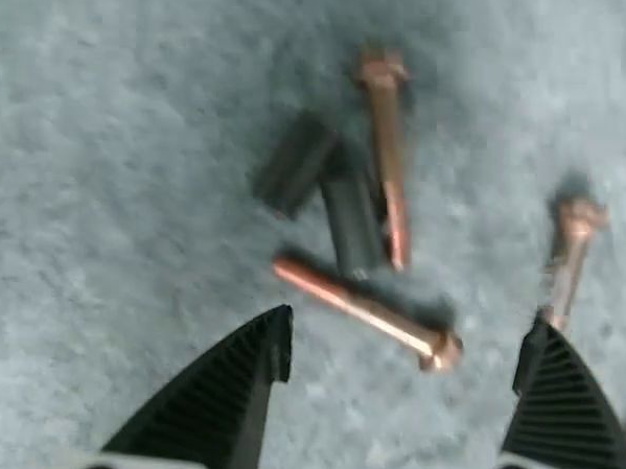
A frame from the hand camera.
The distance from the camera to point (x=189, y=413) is 3.5 in.
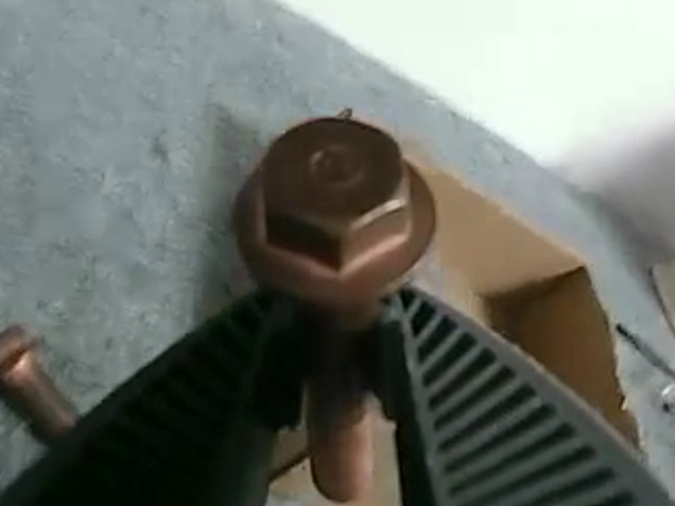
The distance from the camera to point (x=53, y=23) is 14.6 in.
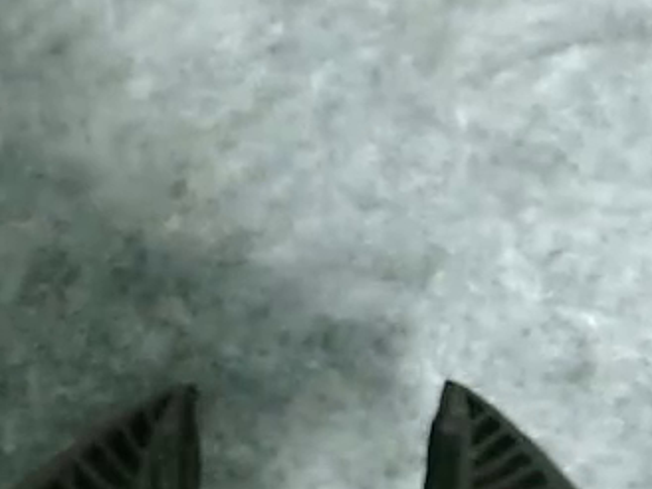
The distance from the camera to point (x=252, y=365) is 5.2 in.
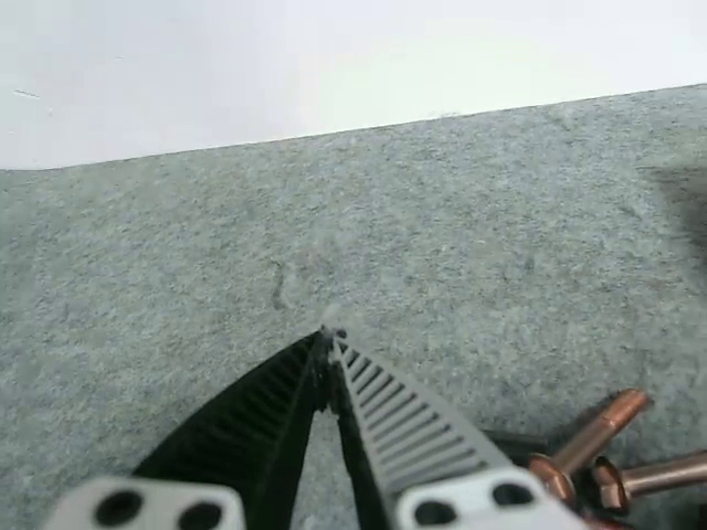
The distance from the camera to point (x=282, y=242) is 13.7 in.
